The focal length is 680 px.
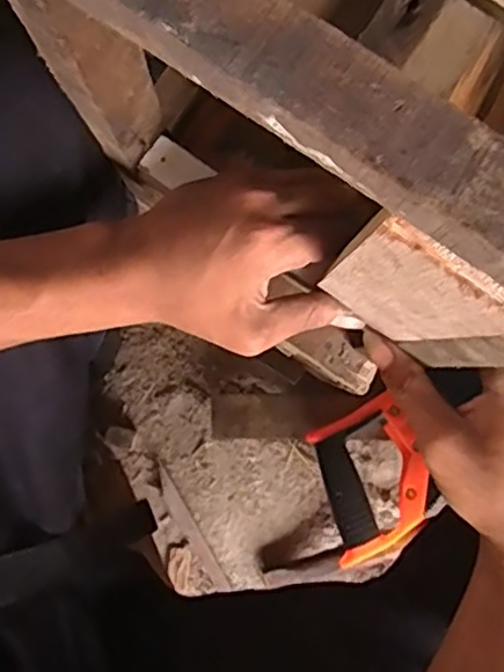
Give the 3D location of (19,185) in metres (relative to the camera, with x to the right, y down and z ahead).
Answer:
(-0.129, -0.083, 0.366)

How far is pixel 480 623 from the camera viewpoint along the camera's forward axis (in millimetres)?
343

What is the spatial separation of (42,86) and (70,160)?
0.141 feet

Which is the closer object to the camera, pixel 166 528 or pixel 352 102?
pixel 352 102

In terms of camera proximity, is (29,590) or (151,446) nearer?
(29,590)

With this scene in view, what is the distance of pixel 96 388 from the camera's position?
2.428 ft

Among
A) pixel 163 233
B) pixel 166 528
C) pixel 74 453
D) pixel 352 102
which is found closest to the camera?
pixel 352 102

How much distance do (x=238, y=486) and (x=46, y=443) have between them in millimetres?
361

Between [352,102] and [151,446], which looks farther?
[151,446]

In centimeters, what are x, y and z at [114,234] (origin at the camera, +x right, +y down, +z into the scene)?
(-7.1, -5.3, 34.4)

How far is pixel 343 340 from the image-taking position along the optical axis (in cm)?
49.4

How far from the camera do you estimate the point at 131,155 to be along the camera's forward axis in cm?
35.0

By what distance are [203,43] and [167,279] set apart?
0.176 meters

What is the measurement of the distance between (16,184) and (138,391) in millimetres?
403

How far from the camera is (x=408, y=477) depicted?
2.174 feet

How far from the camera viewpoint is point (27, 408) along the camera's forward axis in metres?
0.398

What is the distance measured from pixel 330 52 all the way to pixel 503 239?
6.1 cm

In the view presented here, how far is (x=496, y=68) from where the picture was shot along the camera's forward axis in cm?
41.2

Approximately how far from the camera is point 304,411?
2.278 ft

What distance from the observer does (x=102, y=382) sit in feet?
2.434

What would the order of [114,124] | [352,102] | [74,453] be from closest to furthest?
[352,102] → [114,124] → [74,453]

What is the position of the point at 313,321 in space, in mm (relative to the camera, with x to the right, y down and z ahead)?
(32, -9, 353)

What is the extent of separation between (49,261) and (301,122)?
0.683 feet
